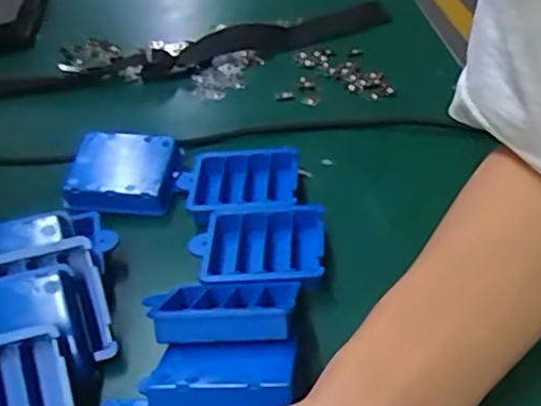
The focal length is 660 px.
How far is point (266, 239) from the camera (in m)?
0.384
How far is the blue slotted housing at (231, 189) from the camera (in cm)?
44.4
